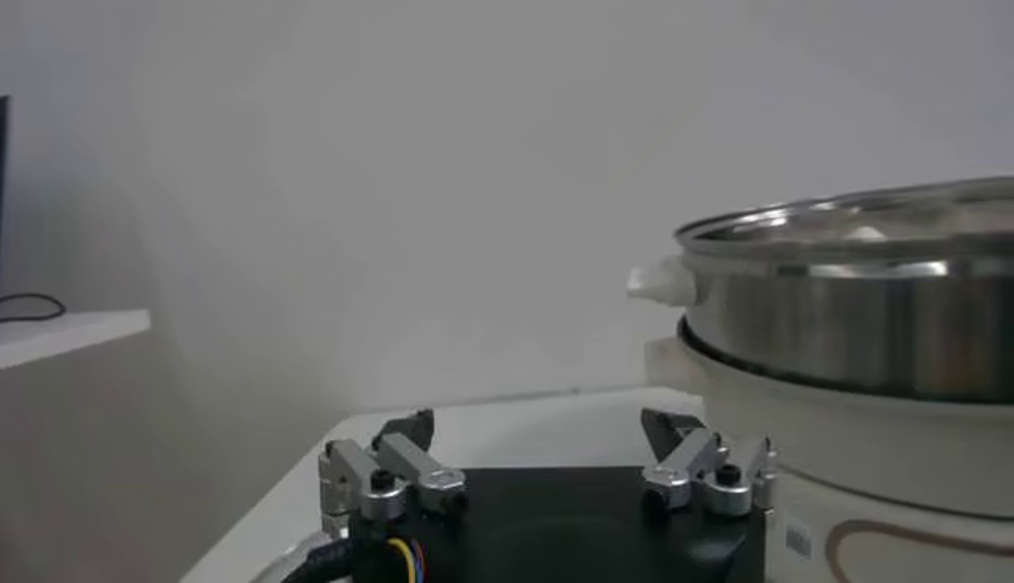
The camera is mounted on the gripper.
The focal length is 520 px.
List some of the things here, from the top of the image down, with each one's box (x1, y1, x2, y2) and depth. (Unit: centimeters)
1. stainless steel steamer pot: [627, 177, 1014, 404], 22.2 cm
2. white electric cooker: [629, 179, 1014, 583], 23.2 cm
3. white shelf: [0, 311, 151, 369], 40.2 cm

